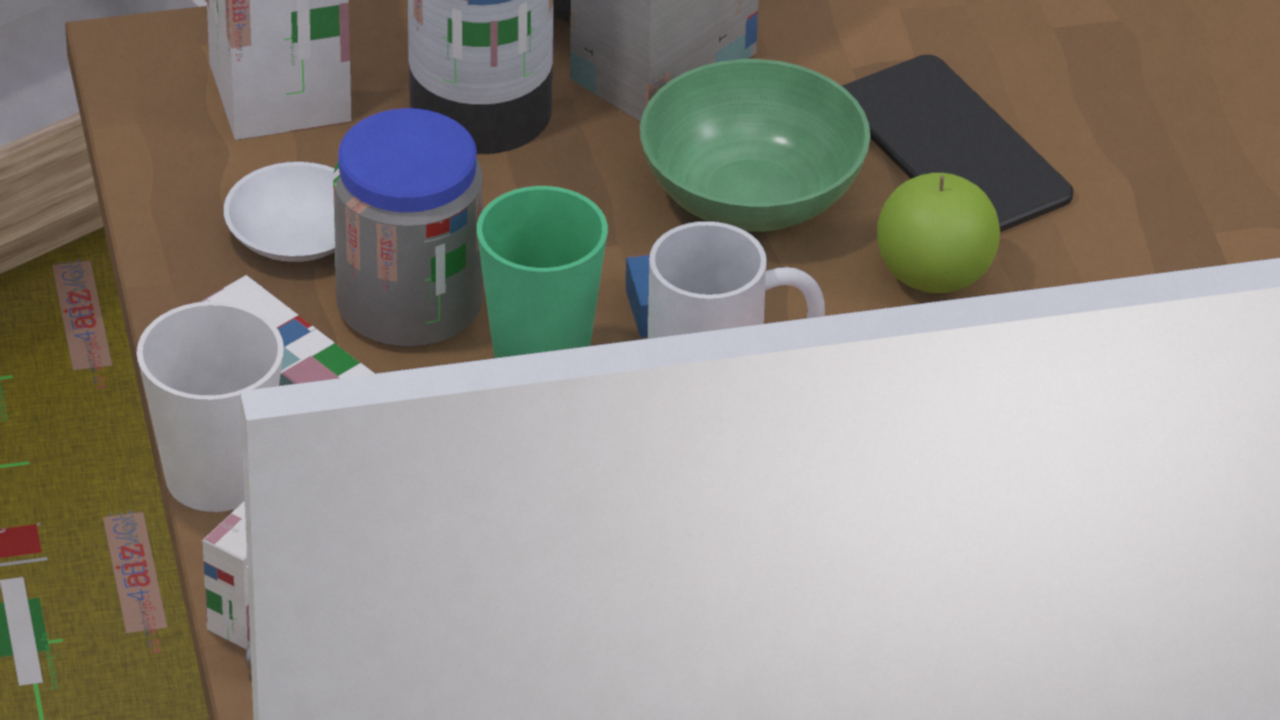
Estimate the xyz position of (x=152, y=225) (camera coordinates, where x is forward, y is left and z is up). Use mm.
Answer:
(3401, 293, 81)

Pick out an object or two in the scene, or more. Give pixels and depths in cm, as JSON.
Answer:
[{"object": "jar", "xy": [407, 228], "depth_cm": 325.5}, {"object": "bowl", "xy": [284, 211], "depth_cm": 340.7}]

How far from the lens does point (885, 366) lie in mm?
2654

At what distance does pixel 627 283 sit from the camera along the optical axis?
3354 mm

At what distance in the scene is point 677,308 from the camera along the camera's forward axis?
320.7 cm

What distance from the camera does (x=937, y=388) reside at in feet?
8.762

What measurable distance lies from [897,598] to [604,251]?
0.534 m

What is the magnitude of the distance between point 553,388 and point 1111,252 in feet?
2.778

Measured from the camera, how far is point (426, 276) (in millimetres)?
3281

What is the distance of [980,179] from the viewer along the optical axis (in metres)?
3.433

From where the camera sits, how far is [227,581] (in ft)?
10.198

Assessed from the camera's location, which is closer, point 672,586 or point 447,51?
point 672,586

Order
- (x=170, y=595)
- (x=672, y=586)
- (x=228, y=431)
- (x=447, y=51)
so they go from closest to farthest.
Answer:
(x=672, y=586) < (x=228, y=431) < (x=447, y=51) < (x=170, y=595)

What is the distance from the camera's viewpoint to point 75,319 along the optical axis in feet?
15.379

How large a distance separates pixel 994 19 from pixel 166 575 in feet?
3.769

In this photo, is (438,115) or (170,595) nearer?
(438,115)

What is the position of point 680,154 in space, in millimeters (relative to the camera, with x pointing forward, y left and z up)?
(3438, -25, 125)

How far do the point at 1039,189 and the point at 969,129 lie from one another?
69 mm
